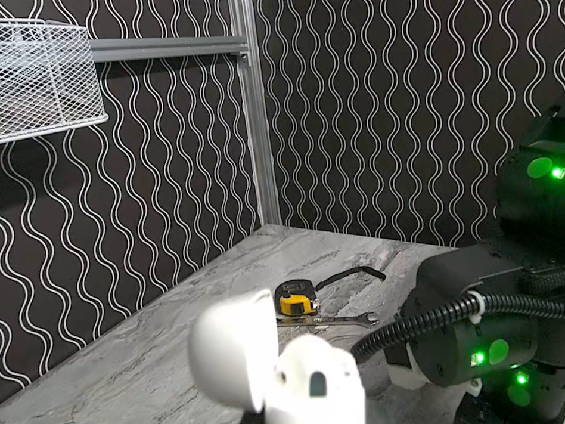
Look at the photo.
Q: Not the length, the width: how wide is the white earbud at (232, 345)?
A: approx. 1.9 cm
Q: From the camera, how far is the white earbud at (232, 345)?
A: approx. 7.9 cm
